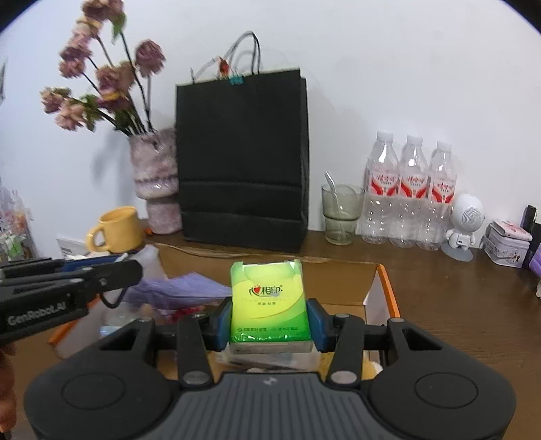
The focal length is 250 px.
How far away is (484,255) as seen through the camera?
0.43 m

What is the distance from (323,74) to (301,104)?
141 mm

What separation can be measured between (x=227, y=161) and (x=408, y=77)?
1.313 ft

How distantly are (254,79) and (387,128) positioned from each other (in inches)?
10.73

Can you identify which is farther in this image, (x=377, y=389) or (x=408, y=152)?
(x=408, y=152)

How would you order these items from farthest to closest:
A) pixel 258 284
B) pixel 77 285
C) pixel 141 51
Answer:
pixel 141 51
pixel 258 284
pixel 77 285

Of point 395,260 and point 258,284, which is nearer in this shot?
point 258,284

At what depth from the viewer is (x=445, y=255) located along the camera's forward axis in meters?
0.44

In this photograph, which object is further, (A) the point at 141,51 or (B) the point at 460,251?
(B) the point at 460,251

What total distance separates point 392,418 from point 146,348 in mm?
71

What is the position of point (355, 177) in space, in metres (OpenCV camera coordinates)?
(0.175, -0.140, 0.496)

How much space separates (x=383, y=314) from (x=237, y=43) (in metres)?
0.54

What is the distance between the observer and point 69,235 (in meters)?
0.89

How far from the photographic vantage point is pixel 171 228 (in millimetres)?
558

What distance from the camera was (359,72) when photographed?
1.275 feet

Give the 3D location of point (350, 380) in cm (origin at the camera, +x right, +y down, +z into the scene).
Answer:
(2.0, 3.4, 5.5)

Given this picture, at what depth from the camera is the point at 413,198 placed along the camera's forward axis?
425mm

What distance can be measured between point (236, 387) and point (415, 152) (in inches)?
19.55

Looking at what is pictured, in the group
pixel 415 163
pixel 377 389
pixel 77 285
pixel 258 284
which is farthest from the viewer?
pixel 415 163

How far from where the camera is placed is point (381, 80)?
15.07 inches

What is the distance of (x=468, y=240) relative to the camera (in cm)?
41.7

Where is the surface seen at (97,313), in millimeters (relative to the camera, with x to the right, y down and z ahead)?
(-209, 83, 241)

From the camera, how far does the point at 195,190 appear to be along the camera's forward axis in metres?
0.48
